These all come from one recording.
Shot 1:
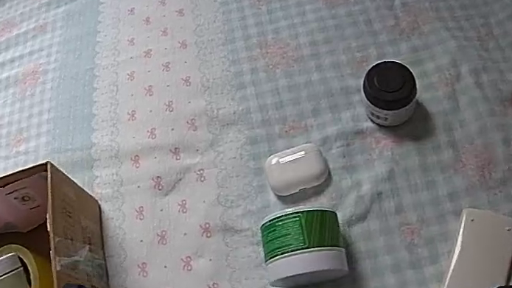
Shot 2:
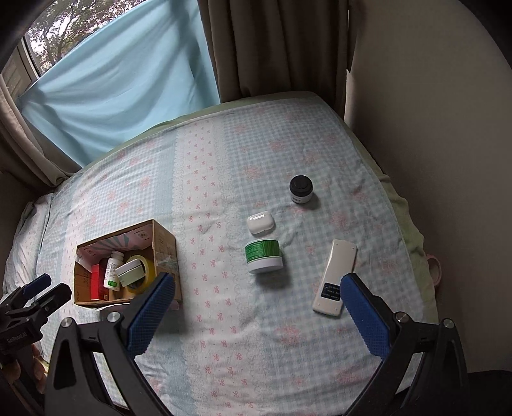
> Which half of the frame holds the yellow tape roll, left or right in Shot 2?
left
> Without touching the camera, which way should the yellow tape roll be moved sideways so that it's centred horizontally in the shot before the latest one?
right
